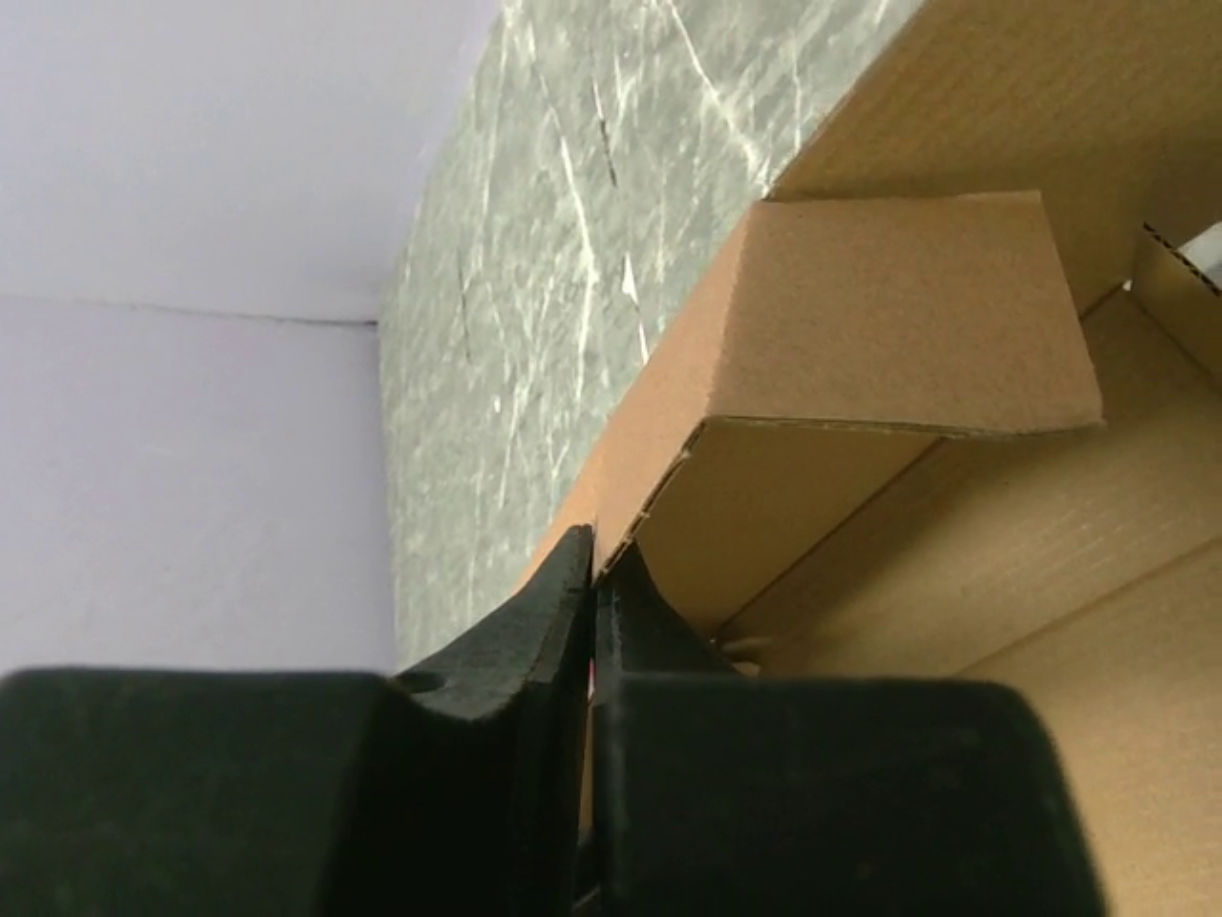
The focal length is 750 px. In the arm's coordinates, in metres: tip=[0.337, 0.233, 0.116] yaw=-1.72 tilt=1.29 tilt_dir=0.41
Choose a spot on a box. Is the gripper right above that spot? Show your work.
Box: at (978, 182)
Spot straight below the gripper: (930, 540)
Error right in the picture ≈ 0.069 m
Error up in the picture ≈ 0.053 m
Picture right, in the arm's axes = (cos(yaw), sin(yaw)) = (cos(-1.72), sin(-1.72)) = (-0.149, -0.989)
Picture up, in the arm's axes = (-sin(yaw), cos(yaw)) = (0.989, -0.149)
Move = error right · picture right + error up · picture up = 0.069 · (-0.149, -0.989) + 0.053 · (0.989, -0.149) = (0.042, -0.076) m
Goal = tip + move = (0.337, 0.233) + (0.042, -0.076) = (0.379, 0.157) m
Length of the move = √(0.042² + (-0.076)²) = 0.087 m
Lined up (within 0.02 m)? 0.087 ≥ 0.02, so no
